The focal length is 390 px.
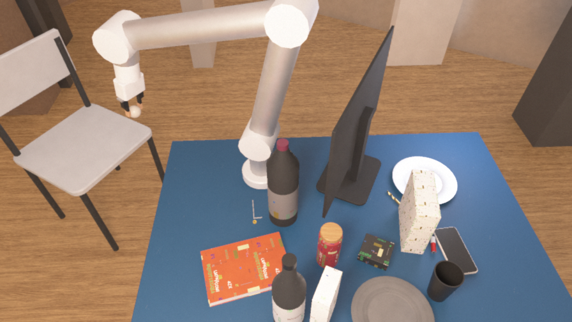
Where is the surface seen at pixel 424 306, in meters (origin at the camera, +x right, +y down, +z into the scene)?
(0.352, 0.370, 0.987)

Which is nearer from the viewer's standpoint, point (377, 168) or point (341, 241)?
point (341, 241)

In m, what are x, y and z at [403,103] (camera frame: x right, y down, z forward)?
(0.793, -0.387, 2.625)

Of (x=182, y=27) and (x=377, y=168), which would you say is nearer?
(x=182, y=27)

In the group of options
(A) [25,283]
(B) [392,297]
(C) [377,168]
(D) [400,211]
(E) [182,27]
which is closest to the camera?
(E) [182,27]

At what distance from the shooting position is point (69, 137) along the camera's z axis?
5.679 ft

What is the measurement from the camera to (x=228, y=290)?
100.8cm

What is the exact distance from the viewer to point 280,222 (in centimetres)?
114.6

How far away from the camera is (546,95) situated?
7.239 feet

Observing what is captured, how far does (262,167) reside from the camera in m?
1.227

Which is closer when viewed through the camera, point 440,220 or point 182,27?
point 182,27

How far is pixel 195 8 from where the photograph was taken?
101.69 inches

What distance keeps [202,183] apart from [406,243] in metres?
0.663

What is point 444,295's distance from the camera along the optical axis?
96.6 cm

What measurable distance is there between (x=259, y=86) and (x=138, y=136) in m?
0.931

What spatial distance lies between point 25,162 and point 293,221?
1.217m

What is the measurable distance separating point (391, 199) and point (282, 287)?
22.44 inches

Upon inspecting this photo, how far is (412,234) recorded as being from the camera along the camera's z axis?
1.041 metres

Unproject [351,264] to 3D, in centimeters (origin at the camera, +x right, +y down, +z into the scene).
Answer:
(18.3, 28.8, 108.2)

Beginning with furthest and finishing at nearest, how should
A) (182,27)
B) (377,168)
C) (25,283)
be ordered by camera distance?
(25,283)
(377,168)
(182,27)

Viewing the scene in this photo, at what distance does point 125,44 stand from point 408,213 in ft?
2.860

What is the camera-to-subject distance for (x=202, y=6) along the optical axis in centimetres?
257.2

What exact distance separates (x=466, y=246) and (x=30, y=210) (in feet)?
6.755
